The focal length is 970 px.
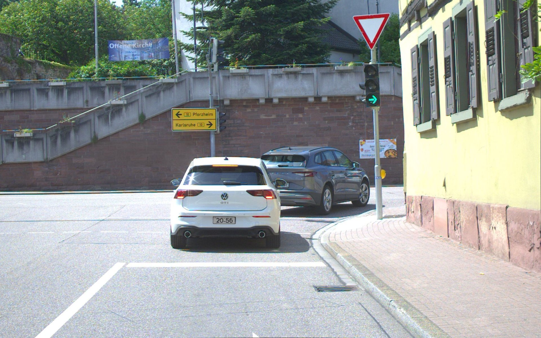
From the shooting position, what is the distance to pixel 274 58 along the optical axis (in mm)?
48756

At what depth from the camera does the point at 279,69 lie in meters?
43.3

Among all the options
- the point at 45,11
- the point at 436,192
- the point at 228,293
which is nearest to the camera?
the point at 228,293

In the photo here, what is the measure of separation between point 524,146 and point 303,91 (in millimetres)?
32522

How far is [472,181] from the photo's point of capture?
13.7 meters

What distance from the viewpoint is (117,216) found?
876 inches

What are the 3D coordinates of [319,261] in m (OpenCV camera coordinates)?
(0.71, 1.33, 13.50)

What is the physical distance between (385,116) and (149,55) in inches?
535

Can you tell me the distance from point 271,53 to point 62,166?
1193 centimetres

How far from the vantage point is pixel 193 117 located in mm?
43082

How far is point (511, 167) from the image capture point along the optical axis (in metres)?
11.5

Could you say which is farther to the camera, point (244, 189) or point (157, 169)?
point (157, 169)

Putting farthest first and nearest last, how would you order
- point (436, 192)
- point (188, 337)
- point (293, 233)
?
point (293, 233), point (436, 192), point (188, 337)

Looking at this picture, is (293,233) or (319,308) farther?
(293,233)

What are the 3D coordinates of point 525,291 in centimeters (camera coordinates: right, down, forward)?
(249, 121, 938)

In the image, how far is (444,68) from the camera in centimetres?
1532

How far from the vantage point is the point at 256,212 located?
14.7 m

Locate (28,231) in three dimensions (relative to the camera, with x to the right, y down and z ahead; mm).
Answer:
(-4651, 1260, 18724)

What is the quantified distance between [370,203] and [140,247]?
432 inches

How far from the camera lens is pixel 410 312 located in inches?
340

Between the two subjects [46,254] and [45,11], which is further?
[45,11]

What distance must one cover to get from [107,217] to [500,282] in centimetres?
1364

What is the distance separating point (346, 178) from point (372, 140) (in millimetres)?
20748
